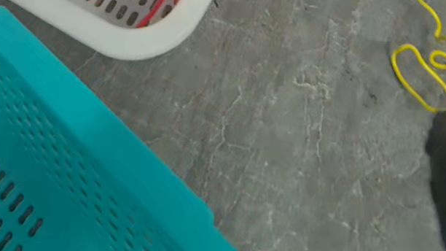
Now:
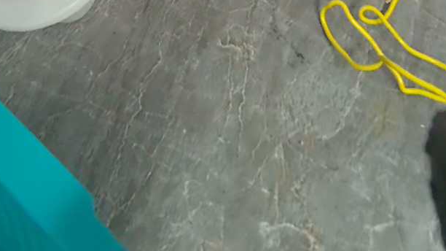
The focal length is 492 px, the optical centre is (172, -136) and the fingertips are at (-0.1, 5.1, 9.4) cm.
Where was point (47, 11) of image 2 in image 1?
[152, 43]
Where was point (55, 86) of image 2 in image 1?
[143, 115]
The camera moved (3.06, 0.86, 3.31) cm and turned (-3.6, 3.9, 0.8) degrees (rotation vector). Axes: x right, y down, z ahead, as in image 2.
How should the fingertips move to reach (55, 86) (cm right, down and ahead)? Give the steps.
Match in image 1: (143, 115)
Lens distortion: small
Without the rotation = (143, 115) rotated by (3.6, -3.9, -0.8) degrees = (114, 79)
Parallax in x = 114 − 55 = 59 px
Pixels from centre = 114 − 172 = -58 px
Depth = (focal length × move right − pixels from centre × move ahead) ÷ parallax = (492 × 3.06 − (-58) × 3.31) ÷ 59 = (1505.52 − (-191.98)) ÷ 59 = 1697.5 ÷ 59 = 28.8 cm
Right of the camera ≈ -6.9 cm
Down from the camera ≈ 12.1 cm
From the fingertips = (right, down, depth) − fingertips = (-6.9, 12.1, 28.8) − (-0.1, 5.1, 9.4) = (-6.8, 7.0, 19.4) cm
Would the fingertips close on that exact spot? no
